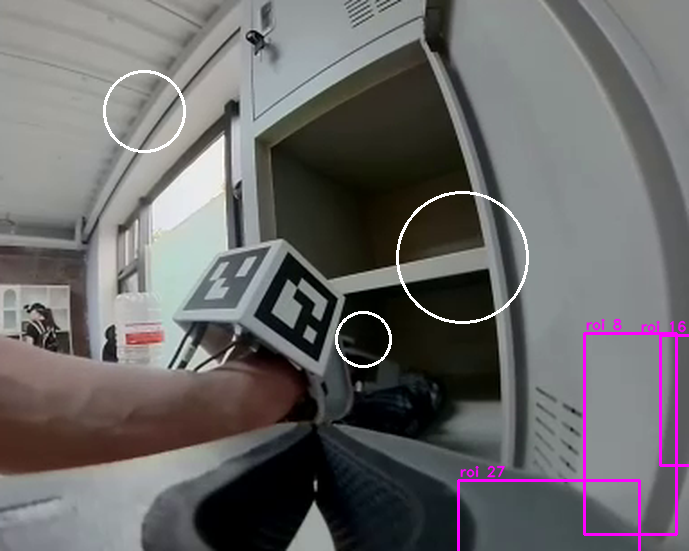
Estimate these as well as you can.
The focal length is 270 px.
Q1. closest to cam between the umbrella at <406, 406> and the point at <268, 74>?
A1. The umbrella at <406, 406>

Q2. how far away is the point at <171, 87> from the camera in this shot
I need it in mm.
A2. Approx. 1431 mm

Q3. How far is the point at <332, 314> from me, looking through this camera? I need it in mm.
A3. Approx. 176 mm

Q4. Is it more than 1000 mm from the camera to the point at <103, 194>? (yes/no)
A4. Yes

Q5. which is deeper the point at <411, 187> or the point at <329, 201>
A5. The point at <411, 187>

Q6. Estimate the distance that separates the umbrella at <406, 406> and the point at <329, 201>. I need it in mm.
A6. Approx. 379 mm

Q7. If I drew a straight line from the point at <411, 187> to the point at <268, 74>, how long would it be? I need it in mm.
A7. Approx. 421 mm

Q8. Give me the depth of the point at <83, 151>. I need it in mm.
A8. Approx. 1890 mm

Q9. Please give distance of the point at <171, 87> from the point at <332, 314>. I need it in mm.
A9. Approx. 2163 mm

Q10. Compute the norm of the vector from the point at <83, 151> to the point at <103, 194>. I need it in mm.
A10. Approx. 633 mm

